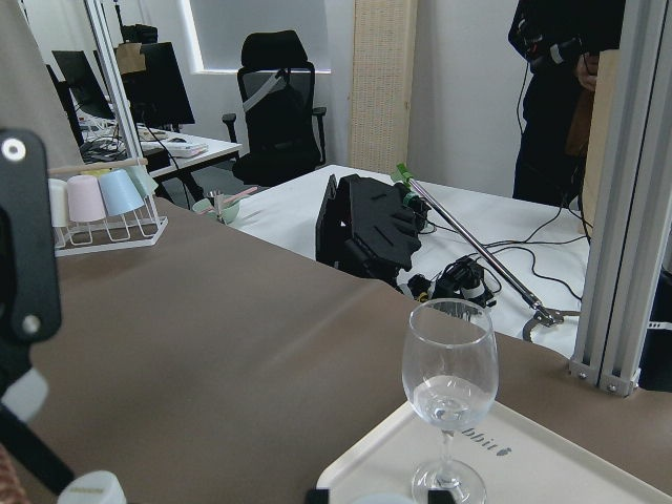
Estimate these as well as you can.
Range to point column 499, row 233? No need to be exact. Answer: Approx. 116 cm.
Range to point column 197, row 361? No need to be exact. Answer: Approx. 68 cm.
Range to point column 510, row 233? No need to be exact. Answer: Approx. 116 cm.
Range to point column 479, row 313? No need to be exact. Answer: Approx. 38 cm.
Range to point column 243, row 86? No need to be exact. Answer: Approx. 319 cm.
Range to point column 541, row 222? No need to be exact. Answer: Approx. 120 cm.
